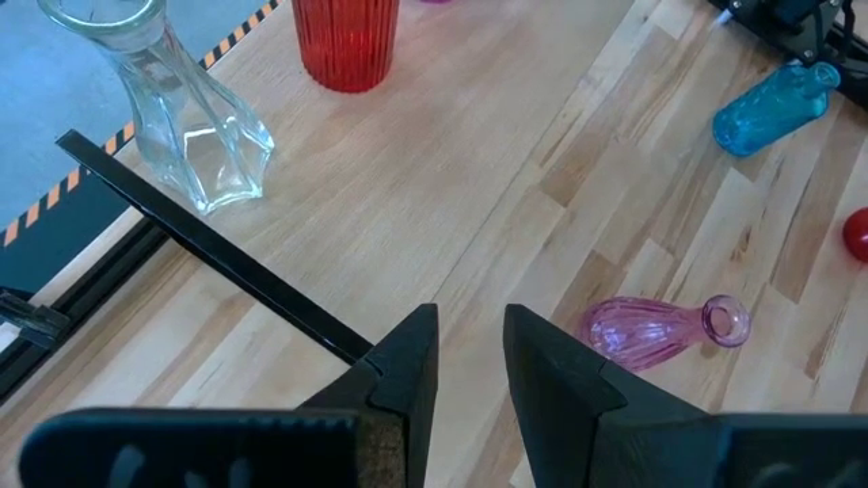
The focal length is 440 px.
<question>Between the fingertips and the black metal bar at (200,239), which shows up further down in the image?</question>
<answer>The fingertips</answer>
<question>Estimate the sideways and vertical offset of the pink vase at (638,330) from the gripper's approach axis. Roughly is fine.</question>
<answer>Right 15 cm, down 13 cm</answer>
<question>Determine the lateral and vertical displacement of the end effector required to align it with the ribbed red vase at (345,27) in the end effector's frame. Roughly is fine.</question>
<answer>Left 6 cm, up 9 cm</answer>
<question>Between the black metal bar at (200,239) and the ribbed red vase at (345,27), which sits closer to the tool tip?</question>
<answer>The black metal bar</answer>
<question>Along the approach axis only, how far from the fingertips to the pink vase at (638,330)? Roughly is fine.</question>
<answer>Approximately 22 cm</answer>
